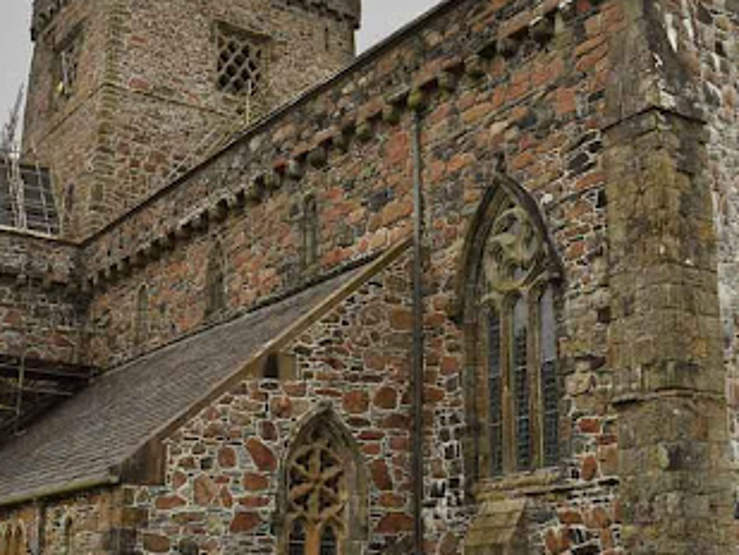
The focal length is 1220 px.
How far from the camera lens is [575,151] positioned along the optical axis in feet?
47.5

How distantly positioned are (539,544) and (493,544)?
0.55 meters

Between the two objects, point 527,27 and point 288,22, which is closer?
point 527,27

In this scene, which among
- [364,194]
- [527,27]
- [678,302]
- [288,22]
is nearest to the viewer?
[678,302]

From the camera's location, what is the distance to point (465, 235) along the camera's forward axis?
52.8 ft

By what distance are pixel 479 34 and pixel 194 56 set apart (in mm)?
18016

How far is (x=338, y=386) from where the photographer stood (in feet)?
51.5

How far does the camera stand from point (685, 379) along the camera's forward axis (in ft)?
41.5

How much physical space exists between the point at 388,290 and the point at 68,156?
60.9 feet

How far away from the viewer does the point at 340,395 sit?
618 inches

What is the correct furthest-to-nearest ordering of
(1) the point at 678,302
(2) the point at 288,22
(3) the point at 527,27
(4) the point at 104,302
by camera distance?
(2) the point at 288,22
(4) the point at 104,302
(3) the point at 527,27
(1) the point at 678,302

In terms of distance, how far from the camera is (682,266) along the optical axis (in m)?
13.1

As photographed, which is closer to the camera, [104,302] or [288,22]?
[104,302]

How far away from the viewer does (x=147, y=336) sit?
25699 mm

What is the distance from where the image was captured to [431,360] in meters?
16.3

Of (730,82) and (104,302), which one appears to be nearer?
(730,82)

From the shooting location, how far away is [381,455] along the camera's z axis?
15.9 meters

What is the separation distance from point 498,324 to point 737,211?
3.31 meters

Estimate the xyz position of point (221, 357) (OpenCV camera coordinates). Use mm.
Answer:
(-2110, 1137, 17444)

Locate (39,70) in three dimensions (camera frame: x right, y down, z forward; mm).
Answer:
(-9800, -6154, 36234)

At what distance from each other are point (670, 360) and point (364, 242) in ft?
21.6

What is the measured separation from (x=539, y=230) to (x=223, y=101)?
20.0m

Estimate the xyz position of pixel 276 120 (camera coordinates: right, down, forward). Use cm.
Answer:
(-162, -272, 2110)
